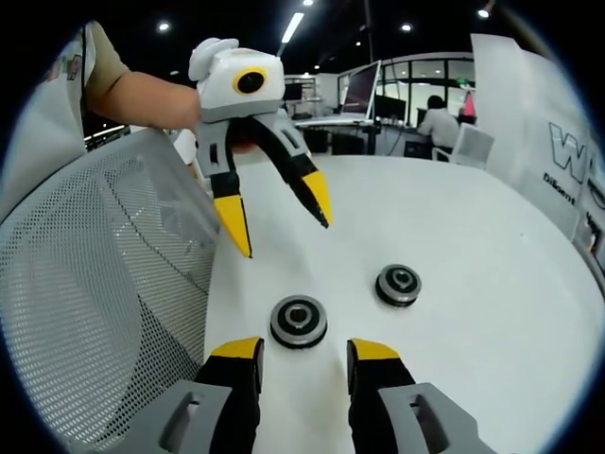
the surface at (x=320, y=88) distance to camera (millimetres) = 3607
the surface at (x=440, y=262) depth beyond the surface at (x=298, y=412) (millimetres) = 106
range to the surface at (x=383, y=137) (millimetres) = 1674
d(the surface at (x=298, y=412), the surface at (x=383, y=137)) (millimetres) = 2096
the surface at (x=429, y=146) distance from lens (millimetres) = 1513
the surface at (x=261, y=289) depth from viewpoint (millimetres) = 183
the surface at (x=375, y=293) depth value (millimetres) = 175
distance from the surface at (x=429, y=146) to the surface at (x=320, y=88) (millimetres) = 3433
